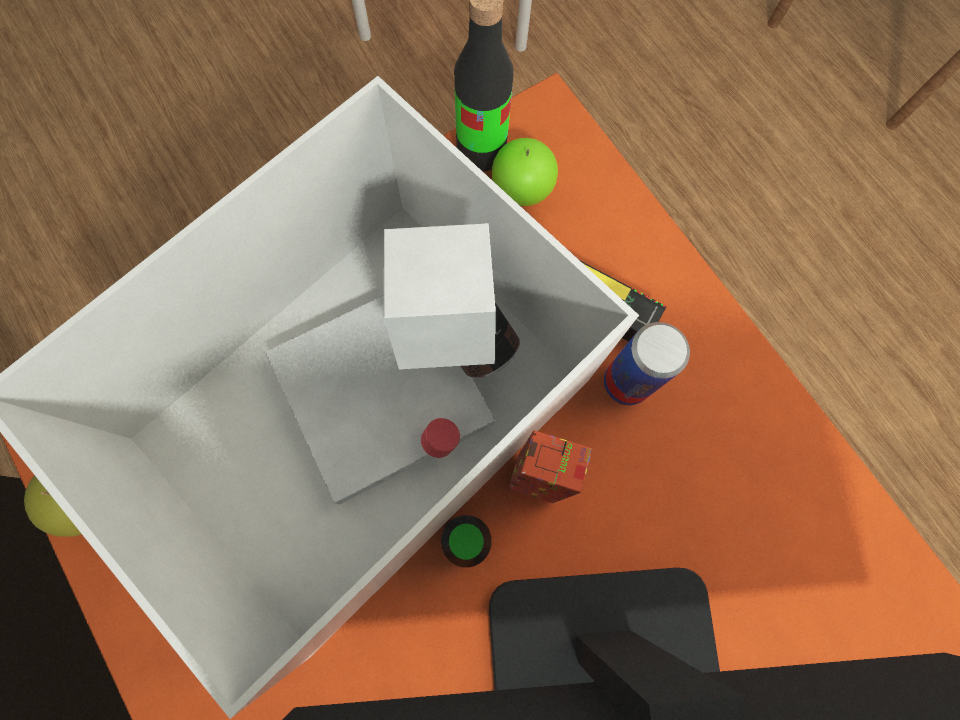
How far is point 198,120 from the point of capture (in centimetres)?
151.6

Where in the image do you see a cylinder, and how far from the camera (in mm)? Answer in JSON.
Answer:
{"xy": [440, 438], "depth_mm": 636}

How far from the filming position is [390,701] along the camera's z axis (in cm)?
53.9

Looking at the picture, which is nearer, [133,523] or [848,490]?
[133,523]

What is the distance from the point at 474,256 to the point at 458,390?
0.690ft

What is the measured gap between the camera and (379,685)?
0.63 m

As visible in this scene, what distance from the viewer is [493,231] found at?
0.59m

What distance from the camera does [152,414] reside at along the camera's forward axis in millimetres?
681

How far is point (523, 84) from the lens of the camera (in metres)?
1.56

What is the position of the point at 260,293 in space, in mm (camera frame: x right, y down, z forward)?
(-224, -68, 663)

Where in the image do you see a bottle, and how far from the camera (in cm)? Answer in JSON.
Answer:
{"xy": [466, 541], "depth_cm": 56.3}

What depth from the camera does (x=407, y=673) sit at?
2.079 ft

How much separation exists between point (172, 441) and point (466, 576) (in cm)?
34.0

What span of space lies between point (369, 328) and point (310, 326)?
7.6 cm

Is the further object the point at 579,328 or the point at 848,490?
the point at 848,490

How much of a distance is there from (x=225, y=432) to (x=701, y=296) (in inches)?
21.52

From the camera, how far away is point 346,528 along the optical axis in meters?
0.67

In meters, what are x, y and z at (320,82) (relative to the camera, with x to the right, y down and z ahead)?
(-0.381, -0.662, 1.549)
